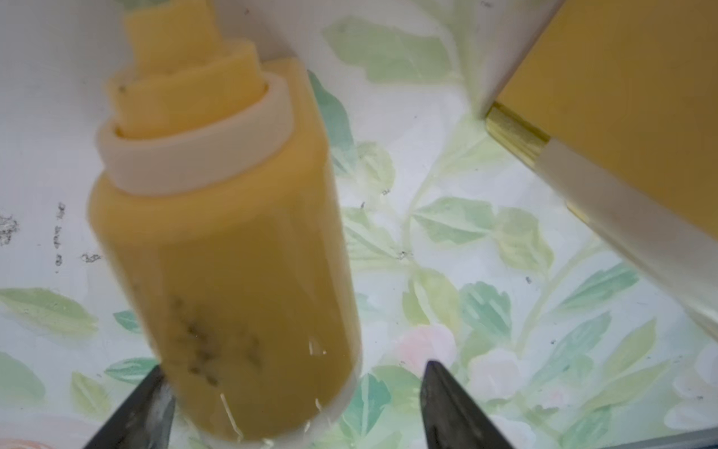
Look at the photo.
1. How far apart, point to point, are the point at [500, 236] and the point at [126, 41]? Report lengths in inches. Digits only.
6.6
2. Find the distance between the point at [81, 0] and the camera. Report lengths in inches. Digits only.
3.9
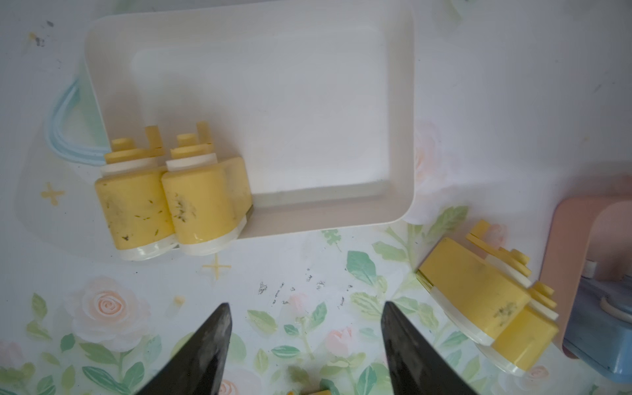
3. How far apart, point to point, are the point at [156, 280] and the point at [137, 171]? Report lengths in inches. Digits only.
6.4
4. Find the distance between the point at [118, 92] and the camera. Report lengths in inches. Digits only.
8.2
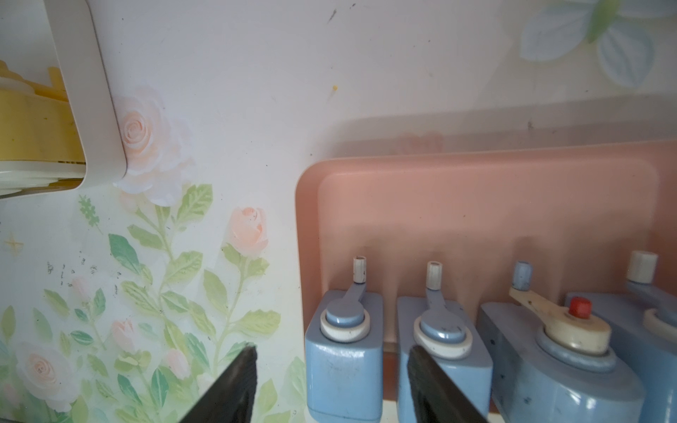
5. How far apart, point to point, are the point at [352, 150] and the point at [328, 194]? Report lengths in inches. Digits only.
1.6
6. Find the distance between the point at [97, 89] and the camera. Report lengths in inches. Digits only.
8.9
